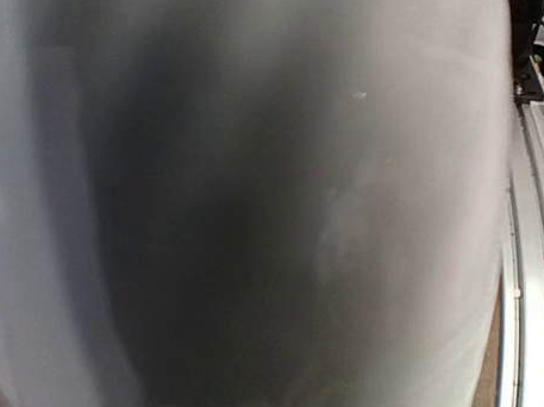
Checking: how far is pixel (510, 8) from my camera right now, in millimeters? 365
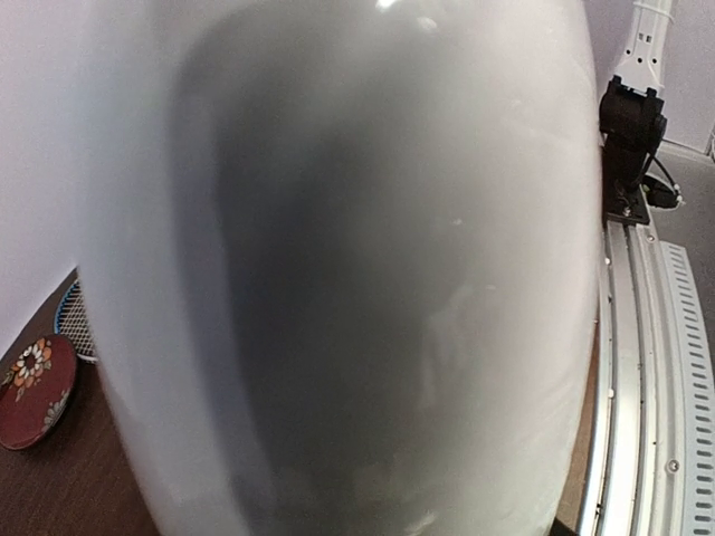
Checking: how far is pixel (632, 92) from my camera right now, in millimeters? 333
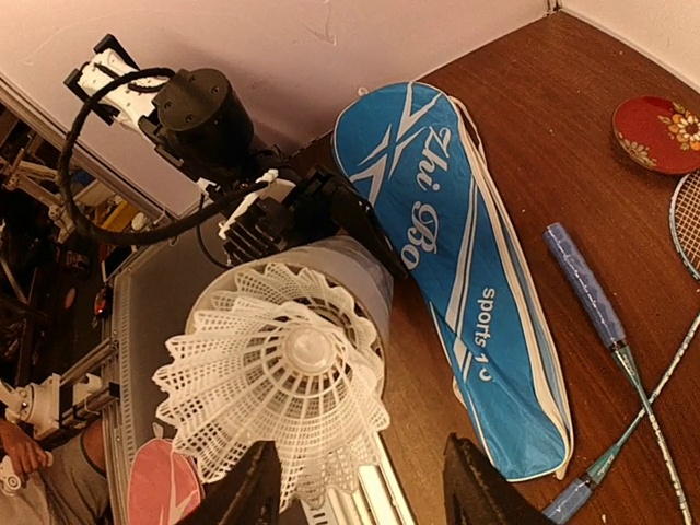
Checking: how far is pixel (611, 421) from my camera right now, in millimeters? 296
